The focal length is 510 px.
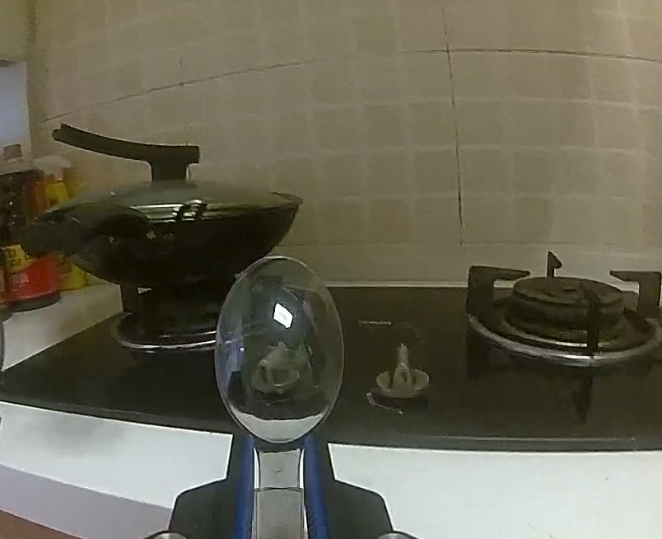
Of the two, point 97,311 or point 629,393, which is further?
point 97,311

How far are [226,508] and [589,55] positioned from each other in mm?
827

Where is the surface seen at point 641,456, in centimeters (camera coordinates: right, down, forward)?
(20.6, 11.2, 26.9)

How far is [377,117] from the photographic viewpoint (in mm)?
777

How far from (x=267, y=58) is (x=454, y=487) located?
28.81 inches

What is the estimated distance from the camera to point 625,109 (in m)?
0.677

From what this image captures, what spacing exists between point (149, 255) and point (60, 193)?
0.551 meters

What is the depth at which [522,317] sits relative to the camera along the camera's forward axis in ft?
1.608

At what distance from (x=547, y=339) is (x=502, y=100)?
436 mm

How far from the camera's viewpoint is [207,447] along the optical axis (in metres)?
0.321

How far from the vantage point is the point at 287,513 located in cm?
10.1

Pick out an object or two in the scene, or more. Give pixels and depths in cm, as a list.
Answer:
- black stove [448, 386]: 38.7 cm

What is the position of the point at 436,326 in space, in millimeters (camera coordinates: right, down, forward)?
(114, 60, 536)

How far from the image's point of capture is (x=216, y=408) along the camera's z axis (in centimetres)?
37.1

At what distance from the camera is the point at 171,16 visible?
2.663ft

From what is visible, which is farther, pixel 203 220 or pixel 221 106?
pixel 221 106

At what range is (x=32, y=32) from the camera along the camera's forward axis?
87.0 centimetres

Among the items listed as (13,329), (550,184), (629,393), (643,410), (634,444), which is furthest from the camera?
(550,184)
